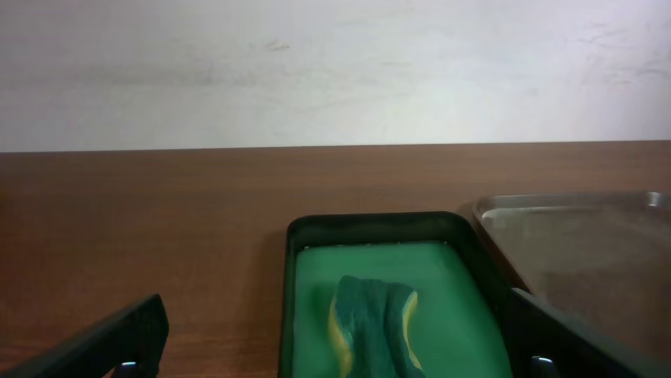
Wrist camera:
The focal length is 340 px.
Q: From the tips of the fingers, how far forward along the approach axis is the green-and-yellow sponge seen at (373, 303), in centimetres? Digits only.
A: 13.3
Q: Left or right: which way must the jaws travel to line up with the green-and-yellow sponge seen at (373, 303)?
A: right
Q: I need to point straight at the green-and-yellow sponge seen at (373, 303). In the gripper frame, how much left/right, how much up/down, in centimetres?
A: right 3.0, down 12.8
